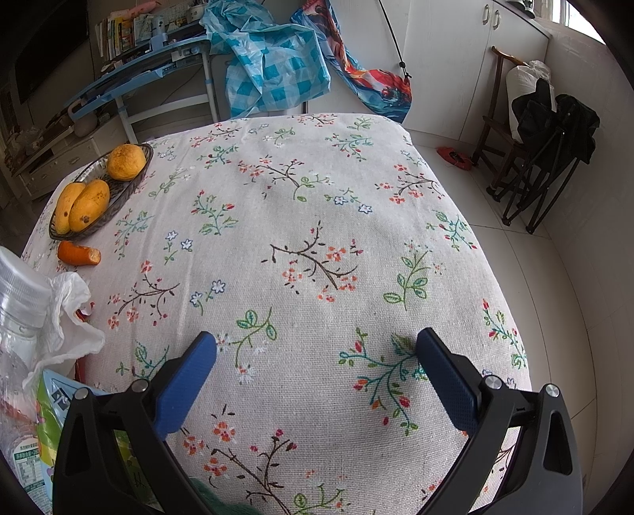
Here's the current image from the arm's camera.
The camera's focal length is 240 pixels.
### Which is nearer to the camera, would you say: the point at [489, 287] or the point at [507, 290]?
point at [489, 287]

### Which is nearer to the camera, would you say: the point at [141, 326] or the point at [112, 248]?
point at [141, 326]

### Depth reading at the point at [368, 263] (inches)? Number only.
5.4

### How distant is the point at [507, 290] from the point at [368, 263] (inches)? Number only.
31.8

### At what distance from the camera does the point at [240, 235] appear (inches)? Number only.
5.9

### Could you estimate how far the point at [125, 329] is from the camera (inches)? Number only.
4.4

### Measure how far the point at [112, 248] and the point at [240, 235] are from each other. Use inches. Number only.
4.6

